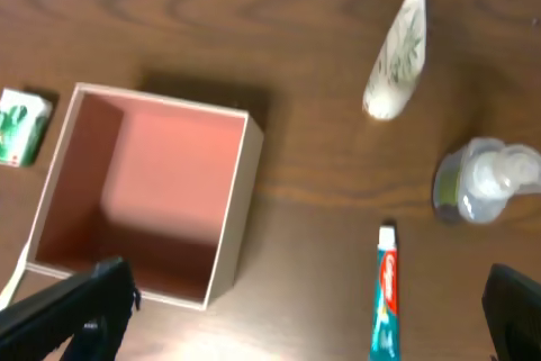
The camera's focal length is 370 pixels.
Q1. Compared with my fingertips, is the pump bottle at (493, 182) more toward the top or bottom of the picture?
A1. top

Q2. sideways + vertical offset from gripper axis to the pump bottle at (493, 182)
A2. right by 14.9 centimetres, down by 6.8 centimetres

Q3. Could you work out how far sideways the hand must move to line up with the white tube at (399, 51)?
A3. right by 7.2 centimetres

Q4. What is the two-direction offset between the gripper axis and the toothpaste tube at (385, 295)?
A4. right by 8.7 centimetres, down by 23.0 centimetres

